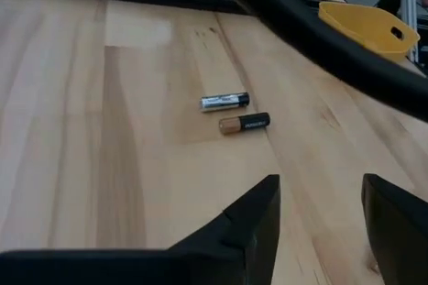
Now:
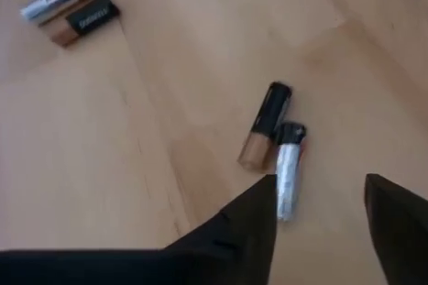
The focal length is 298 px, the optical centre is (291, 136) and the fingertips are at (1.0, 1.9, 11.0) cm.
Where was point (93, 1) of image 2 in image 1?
[257, 114]
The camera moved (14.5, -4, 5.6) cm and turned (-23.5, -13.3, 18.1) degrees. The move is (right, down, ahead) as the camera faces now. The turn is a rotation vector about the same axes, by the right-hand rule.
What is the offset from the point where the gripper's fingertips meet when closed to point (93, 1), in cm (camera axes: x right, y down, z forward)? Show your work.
Same point in image 1: (257, 114)
Lens distortion: small
Without the rotation = (257, 114) rotated by (23.5, 13.3, -18.1) degrees = (300, -16)
Parallax in x = 300 - 93 = 207 px
Pixels from centre = 300 - 291 = 9 px
Depth = (focal length · move right - pixels from centre · move ahead) / parallax = (298 · 14.5 - 9 · 5.6) / 207 = (4321 - 50.4) / 207 = 4270.6 / 207 = 20.6 cm
Right of the camera ≈ -13.9 cm
Down from the camera ≈ -9.5 cm
Offset = (right, down, depth) - fingertips = (-13.9, -9.5, 20.6) - (1.0, 1.9, 11.0) = (-14.9, -11.4, 9.6) cm
Between the fingers? no
